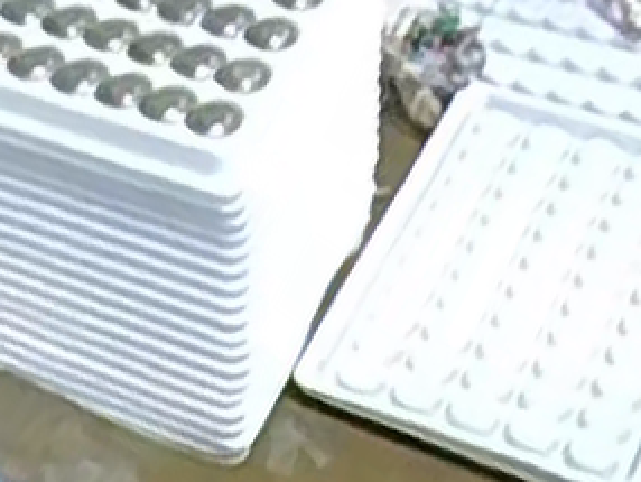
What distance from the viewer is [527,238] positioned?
451 mm

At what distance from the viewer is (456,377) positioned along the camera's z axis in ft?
1.38

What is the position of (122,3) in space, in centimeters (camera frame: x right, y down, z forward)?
(-4.9, -5.8, 38.1)

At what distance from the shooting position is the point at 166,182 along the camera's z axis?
35.4cm

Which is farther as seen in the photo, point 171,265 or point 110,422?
point 110,422

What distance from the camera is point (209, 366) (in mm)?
393

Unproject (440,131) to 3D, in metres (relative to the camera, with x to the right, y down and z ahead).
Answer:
(0.037, -0.034, 0.487)

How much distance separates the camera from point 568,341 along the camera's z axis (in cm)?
42.8

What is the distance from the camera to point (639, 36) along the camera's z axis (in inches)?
20.20

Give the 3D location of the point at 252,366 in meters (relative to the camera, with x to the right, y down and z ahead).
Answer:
(-0.017, 0.031, 0.389)

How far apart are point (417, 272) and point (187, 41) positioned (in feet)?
0.37

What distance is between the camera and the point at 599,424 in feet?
1.35

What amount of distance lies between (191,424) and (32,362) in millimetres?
49

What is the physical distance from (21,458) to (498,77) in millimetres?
196

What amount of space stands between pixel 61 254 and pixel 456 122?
0.498ft

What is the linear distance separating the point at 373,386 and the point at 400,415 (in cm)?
1.3

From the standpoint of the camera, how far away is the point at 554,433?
409 mm

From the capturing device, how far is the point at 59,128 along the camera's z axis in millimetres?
359

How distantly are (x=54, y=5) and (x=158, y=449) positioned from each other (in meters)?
0.12
